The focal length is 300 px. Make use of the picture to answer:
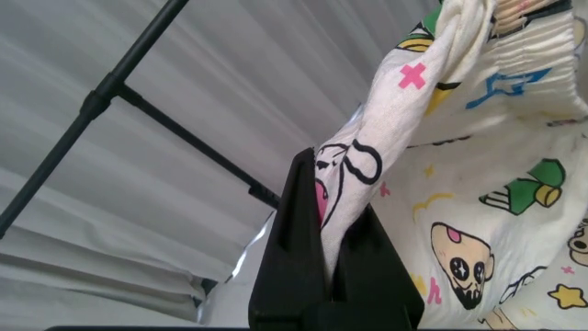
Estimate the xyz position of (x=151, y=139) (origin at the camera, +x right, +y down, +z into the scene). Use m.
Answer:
(-0.598, -0.115, 1.280)

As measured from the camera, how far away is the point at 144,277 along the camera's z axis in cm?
151.0

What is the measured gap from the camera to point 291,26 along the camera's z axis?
140.2 cm

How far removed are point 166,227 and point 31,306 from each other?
601mm

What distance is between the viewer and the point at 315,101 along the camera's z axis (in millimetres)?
1623

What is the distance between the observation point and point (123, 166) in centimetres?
126.3

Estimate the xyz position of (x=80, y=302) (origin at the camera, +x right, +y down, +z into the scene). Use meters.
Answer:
(-0.948, 0.611, 1.337)

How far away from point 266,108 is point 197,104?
34.1cm

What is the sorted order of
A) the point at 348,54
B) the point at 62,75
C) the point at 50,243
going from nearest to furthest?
the point at 62,75 < the point at 50,243 < the point at 348,54

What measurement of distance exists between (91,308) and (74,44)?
1.146m

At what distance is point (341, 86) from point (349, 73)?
85 mm

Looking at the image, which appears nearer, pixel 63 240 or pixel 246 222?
pixel 63 240

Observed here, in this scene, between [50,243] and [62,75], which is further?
[50,243]

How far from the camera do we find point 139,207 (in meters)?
1.358

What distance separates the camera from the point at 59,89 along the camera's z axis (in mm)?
1062

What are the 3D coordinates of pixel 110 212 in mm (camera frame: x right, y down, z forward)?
(-779, 201, 1289)

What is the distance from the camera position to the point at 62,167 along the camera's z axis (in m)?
1.135

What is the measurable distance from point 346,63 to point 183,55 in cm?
83.5

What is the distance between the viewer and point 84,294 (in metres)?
1.336

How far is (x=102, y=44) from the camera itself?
1.081 m

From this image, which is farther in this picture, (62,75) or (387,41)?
(387,41)

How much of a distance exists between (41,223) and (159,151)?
1.704ft

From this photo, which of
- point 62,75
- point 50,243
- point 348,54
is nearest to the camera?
point 62,75
